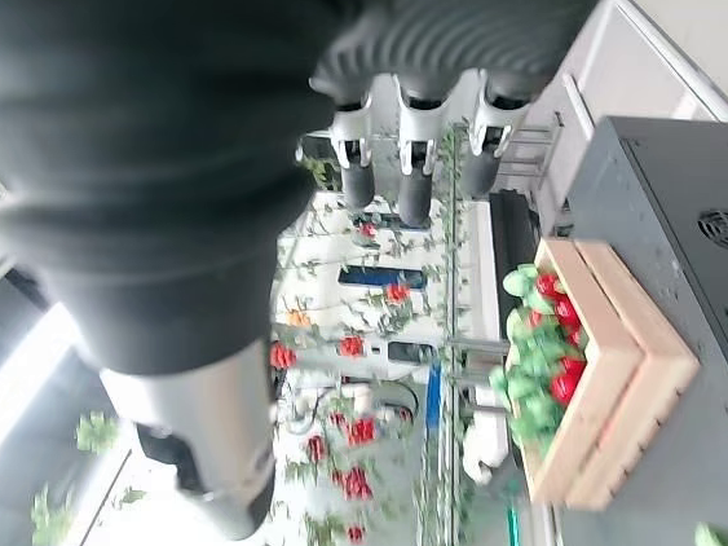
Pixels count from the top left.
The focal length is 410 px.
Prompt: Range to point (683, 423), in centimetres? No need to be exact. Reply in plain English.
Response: The camera is separated from point (683, 423) by 60 centimetres.

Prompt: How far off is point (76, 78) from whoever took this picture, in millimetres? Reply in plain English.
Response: From the viewpoint of this photo, point (76, 78) is 55 millimetres away.

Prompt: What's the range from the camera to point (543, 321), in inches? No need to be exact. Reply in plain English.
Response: From where the picture was taken, point (543, 321) is about 34 inches away.

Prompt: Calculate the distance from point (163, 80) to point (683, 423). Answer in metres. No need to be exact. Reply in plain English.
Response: The actual distance between point (163, 80) and point (683, 423) is close to 0.77 metres.

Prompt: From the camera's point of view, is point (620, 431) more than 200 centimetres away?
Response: nope

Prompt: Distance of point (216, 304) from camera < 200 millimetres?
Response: yep

